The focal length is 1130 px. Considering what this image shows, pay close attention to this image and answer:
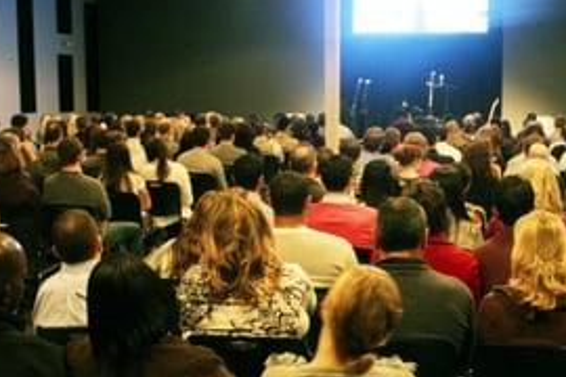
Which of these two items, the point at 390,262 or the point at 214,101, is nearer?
the point at 390,262

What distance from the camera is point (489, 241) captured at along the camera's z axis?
556 cm

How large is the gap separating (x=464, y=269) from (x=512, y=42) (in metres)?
16.5

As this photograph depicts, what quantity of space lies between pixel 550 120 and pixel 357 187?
11064 millimetres

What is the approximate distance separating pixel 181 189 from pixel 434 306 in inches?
205

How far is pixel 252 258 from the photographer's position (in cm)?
440

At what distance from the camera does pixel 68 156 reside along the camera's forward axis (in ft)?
28.1

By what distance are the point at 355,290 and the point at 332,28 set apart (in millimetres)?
7909

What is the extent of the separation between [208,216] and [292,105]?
18.0 m

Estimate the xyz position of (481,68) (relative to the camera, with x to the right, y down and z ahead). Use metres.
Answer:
(3.74, -2.28, 21.32)

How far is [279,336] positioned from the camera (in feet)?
13.6

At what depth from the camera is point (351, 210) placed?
6.48m

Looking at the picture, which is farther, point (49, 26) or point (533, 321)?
point (49, 26)

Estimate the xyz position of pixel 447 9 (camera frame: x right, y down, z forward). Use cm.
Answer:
(294, -319, 2026)

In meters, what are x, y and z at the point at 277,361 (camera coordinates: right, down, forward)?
(-0.02, 0.58, 3.78)

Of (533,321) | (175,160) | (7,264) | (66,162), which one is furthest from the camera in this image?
(175,160)

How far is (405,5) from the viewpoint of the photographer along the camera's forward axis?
20387 millimetres

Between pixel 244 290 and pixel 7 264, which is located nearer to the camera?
pixel 7 264

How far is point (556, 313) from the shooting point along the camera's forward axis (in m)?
4.26

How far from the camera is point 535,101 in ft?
69.3

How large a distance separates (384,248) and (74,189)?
13.2 ft

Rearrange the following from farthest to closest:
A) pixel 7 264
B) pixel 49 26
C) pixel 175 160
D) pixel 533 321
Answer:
pixel 49 26 > pixel 175 160 > pixel 533 321 > pixel 7 264

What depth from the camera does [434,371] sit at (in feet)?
13.2
